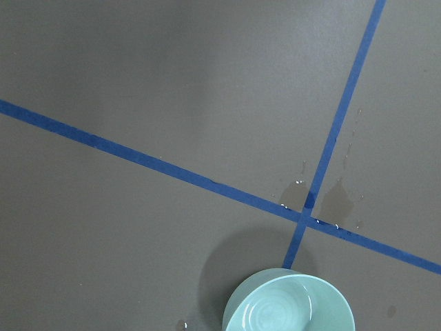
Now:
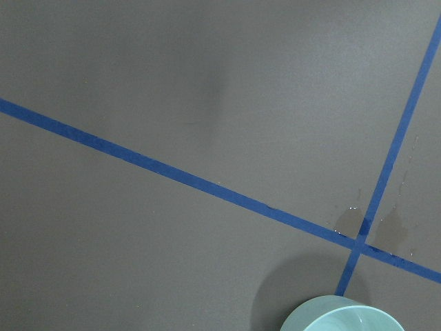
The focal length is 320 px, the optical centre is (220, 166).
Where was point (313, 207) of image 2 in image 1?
[257, 181]
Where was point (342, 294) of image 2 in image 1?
[289, 266]
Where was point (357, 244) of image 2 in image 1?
[303, 217]
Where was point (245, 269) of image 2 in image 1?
[190, 244]
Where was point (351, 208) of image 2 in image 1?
[296, 181]
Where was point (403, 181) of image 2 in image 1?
[347, 154]
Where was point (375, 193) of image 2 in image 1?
[319, 166]
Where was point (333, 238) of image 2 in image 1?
[279, 211]
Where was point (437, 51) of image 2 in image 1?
[378, 25]
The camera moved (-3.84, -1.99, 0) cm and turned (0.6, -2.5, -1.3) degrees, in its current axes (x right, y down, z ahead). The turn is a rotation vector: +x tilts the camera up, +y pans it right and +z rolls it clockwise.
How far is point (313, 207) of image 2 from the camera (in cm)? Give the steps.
In image 1: (257, 181)
Lens distortion: small
With the camera's turn undone = (257, 181) rotated by (-0.6, 2.5, 1.3) degrees = (271, 185)
Disparity in x = 271 − 313 = -42 px
Pixels from centre = 271 − 220 = 51 px
Depth = (focal length × move right − pixels from centre × move ahead) ÷ disparity = (320 × (-3.84) − 51 × 0) ÷ (-42) = (-1228.8 − 0) ÷ (-42) = -1228.8 ÷ (-42) = 29.3 cm
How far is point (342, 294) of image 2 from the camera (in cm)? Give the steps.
In image 1: (289, 266)
Lens distortion: small
With the camera's turn undone = (289, 266) rotated by (-0.6, 2.5, 1.3) degrees = (302, 272)
Disparity in x = 302 − 342 = -40 px
Pixels from centre = 302 − 220 = 82 px
Depth = (focal length × move right − pixels from centre × move ahead) ÷ disparity = (320 × (-3.84) − 82 × 0) ÷ (-40) = (-1228.8 − 0) ÷ (-40) = -1228.8 ÷ (-40) = 30.7 cm
